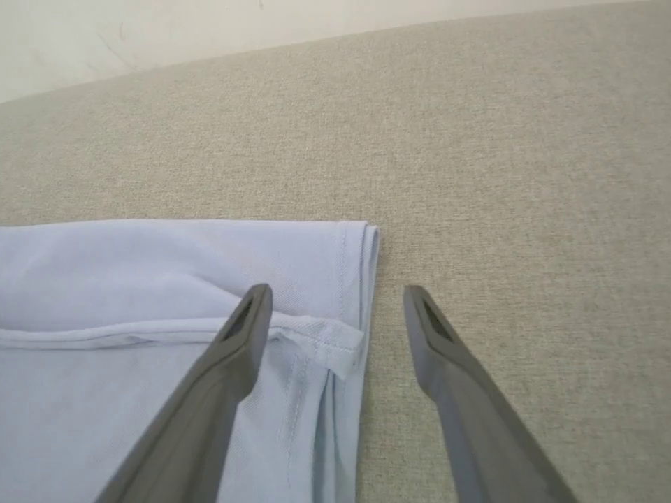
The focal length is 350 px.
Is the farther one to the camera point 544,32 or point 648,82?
point 544,32

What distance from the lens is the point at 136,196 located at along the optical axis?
0.887 feet

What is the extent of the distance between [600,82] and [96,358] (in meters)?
0.391

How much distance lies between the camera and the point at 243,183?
0.252m

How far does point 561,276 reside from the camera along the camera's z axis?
176mm

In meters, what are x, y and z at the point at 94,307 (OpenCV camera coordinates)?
(-0.152, 0.035, 0.216)

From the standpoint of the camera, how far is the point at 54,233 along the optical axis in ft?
0.801

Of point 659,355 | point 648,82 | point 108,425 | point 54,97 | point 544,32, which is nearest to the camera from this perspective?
point 659,355

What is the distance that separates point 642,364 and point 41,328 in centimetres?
34.0

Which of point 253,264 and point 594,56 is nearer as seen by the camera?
point 253,264

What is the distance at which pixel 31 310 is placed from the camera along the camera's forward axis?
228mm

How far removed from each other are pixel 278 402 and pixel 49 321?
0.169m

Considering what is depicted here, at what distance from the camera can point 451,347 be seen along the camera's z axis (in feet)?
0.271

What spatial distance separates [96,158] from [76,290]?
0.493 feet

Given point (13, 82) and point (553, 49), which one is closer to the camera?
point (553, 49)

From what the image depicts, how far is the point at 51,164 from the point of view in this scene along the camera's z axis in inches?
12.74

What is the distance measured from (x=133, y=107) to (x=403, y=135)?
284 mm

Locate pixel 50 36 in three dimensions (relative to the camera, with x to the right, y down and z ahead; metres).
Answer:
(-0.463, -0.349, 0.539)

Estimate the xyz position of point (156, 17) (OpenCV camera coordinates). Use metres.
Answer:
(-0.265, -0.348, 0.500)

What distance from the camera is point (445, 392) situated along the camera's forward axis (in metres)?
0.077

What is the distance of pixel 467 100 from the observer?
0.842 ft

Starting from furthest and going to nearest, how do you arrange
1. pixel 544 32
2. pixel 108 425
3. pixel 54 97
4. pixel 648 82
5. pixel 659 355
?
pixel 54 97, pixel 544 32, pixel 648 82, pixel 108 425, pixel 659 355
